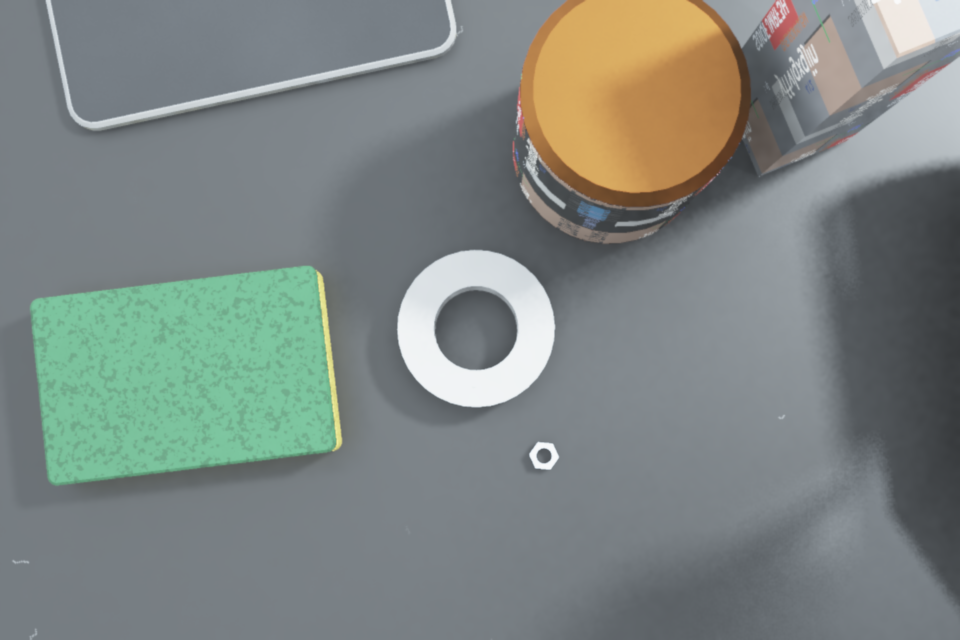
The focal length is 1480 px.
Is it the case that the can located at (627,114) is closer to the camera than point (493,399)? (yes/no)
yes
distance from camera to the sponge located at (185,375), in centimeters? Digits only.
54.9
Is point (61,52) less than 28 centimetres out from the lens? (yes/no)
no
Depth reading at the nut located at (550,462), in centimeters? Digits only.
56.6
For my depth test, please say which of point (570,10) and point (104,60) is the farther object.
point (104,60)
How far into the scene is point (333,609), counting from the camera, in centimeters? Digits only.
56.8
How much is the distance from the can located at (627,114) to the nut located at (550,462), in centimeters? Digits only.
15.6
